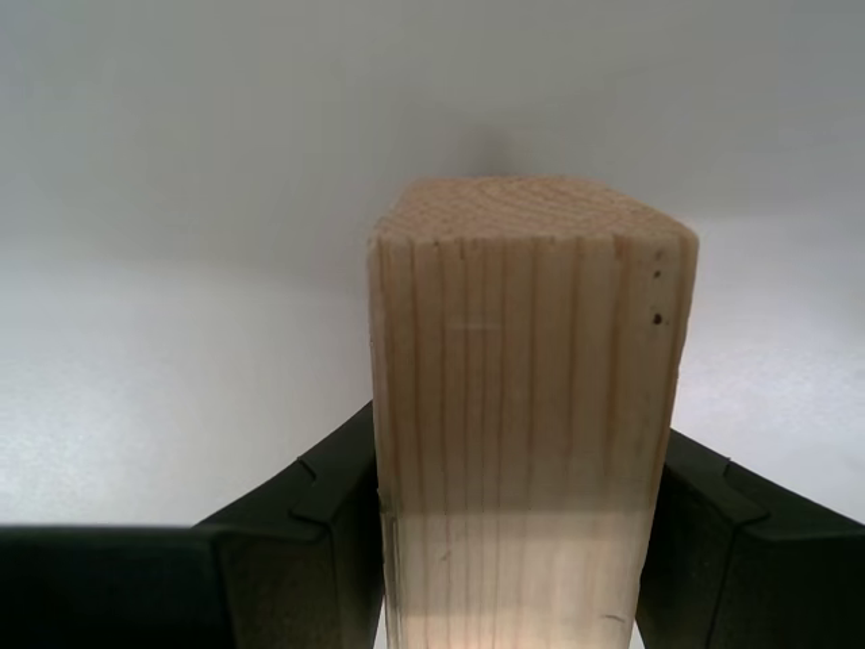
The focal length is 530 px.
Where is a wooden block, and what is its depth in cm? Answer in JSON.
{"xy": [530, 298], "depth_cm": 5.6}
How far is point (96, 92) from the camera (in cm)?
12.1
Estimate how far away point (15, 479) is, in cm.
15.8
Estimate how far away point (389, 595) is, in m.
0.073
